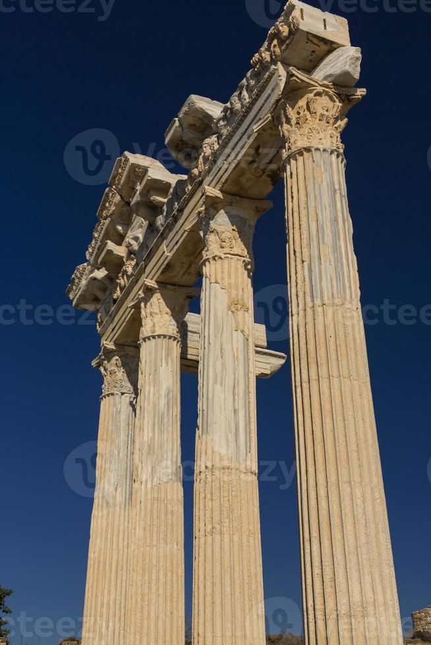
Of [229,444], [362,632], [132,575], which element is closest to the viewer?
[362,632]

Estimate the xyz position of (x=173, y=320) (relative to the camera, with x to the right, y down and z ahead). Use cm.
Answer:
(-128, -5, 2211)

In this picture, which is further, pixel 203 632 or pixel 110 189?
pixel 110 189

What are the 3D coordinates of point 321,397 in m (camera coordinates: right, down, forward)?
(1.70, 1.22, 11.60)

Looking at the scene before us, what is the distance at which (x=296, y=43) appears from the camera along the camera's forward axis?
14.8 metres

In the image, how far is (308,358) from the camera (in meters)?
12.1

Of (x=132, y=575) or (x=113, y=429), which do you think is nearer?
(x=132, y=575)

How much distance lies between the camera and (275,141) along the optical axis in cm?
1634

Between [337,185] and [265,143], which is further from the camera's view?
[265,143]

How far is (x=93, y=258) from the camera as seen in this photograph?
26344 millimetres

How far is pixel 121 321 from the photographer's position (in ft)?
81.6

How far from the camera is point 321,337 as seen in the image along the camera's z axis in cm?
1204

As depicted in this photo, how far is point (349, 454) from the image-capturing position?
1099cm

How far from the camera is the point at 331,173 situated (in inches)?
533

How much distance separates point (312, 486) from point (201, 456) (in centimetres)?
493

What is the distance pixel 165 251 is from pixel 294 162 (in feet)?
26.0

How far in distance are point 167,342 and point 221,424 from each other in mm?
6345

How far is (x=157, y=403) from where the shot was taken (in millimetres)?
20656

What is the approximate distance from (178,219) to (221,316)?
464 centimetres

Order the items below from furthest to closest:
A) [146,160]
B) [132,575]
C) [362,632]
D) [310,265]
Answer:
[146,160] → [132,575] → [310,265] → [362,632]

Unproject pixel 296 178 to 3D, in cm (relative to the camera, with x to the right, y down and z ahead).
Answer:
(154, -276, 1373)

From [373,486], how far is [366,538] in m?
0.80

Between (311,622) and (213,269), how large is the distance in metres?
9.23
